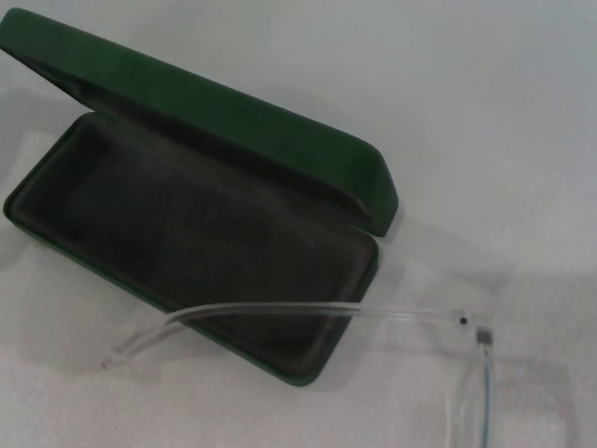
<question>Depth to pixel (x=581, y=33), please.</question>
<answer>approximately 28.3 cm</answer>
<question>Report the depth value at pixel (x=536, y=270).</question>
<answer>approximately 23.6 cm</answer>
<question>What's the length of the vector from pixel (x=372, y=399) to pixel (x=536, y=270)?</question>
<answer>approximately 8.7 cm</answer>
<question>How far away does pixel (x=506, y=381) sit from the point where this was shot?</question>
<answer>approximately 21.8 cm</answer>
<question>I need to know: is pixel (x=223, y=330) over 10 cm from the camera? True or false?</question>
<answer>true</answer>
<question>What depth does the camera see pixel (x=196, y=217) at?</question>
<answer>approximately 25.1 cm</answer>
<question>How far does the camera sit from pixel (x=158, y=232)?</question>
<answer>approximately 24.9 cm</answer>
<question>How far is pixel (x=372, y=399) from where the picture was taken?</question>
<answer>approximately 22.0 cm</answer>
